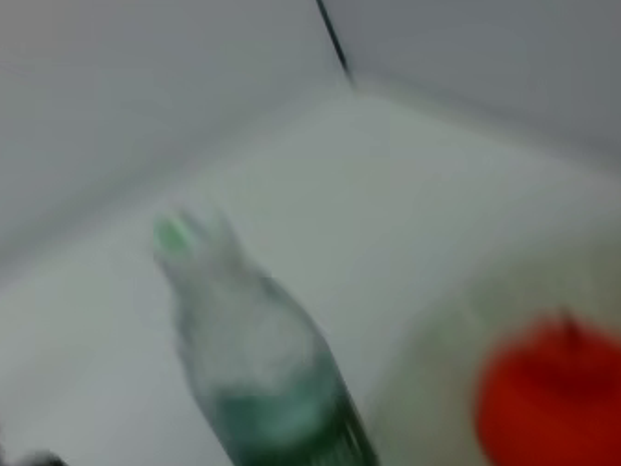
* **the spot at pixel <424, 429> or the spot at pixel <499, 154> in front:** the spot at pixel <424, 429>
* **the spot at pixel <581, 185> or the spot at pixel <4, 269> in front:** the spot at pixel <581, 185>
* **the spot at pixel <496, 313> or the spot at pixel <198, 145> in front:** the spot at pixel <496, 313>
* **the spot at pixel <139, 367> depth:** 65.4 cm
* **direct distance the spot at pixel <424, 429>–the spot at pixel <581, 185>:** 20.0 cm
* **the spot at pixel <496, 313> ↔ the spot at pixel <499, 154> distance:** 16.2 cm
